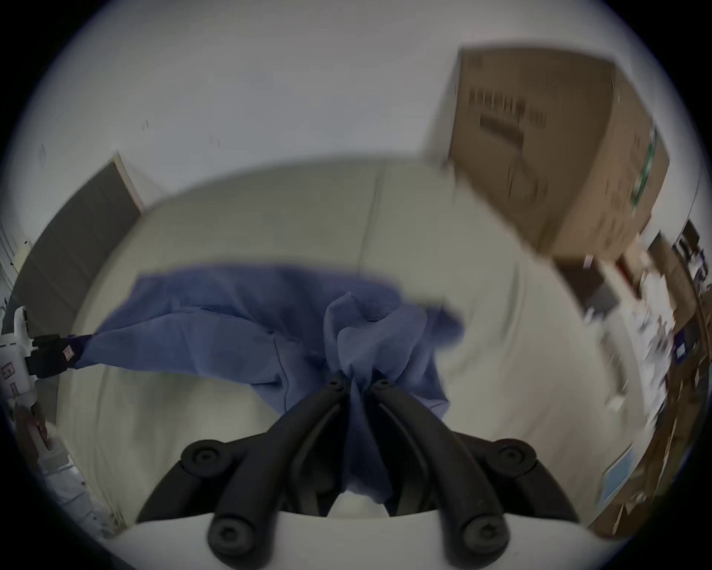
Question: Distance from pixel (335, 400) to pixel (306, 136)? In cm, please.
Answer: Around 83.1 centimetres.

Question: Estimate depth: pixel (306, 136). In cm, please.
Answer: Looks like 63.5 centimetres.

Question: I want to know how far pixel (486, 333) is from the camera. In cm, please.
Answer: Maybe 24.1 centimetres.

Question: Tell me which of pixel (401, 286) and pixel (273, 153) sits nearer to the lens.
Answer: Pixel (401, 286) is nearer.

Question: How far from the camera would you say pixel (397, 101) is? In cm, please.
Answer: About 54.4 centimetres from the camera.

Question: From the camera's viewpoint, is pixel (469, 293) closer in than pixel (335, 400)? Yes or no?
Answer: No.

